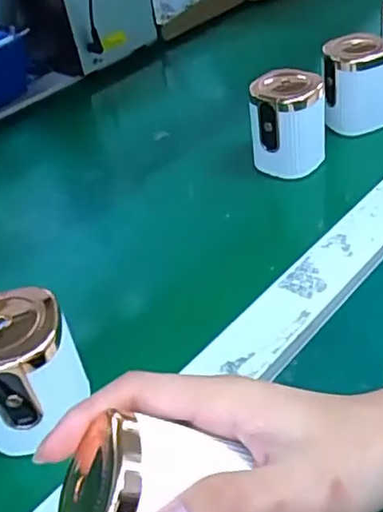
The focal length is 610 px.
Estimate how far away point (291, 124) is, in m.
0.47
